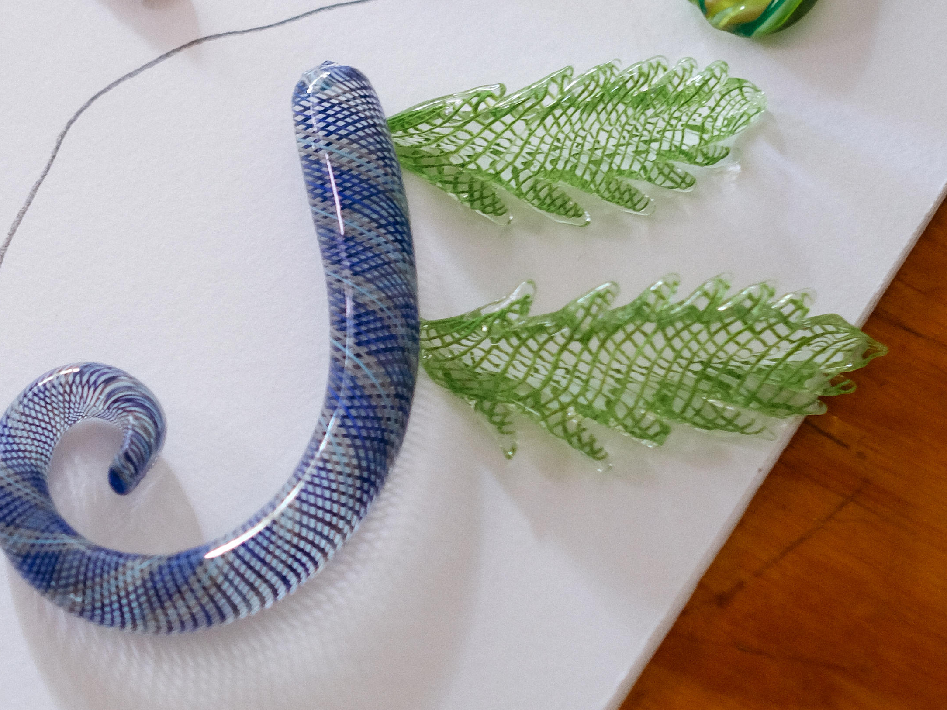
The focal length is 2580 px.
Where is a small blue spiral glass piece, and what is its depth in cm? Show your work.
Position in the image: (336, 439)
Opposite edges: (83, 618), (402, 190)
Apparent size = sqrt((402 - 83)^2 + (618 - 190)^2) = 534 px
Physical size ≈ 10.2 cm
Depth = focal length * physical size / apparent size = 2580 * 10.2 / 534 = 49.3 cm
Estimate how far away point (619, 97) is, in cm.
51.9
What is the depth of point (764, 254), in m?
0.51
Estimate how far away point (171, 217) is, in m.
0.52
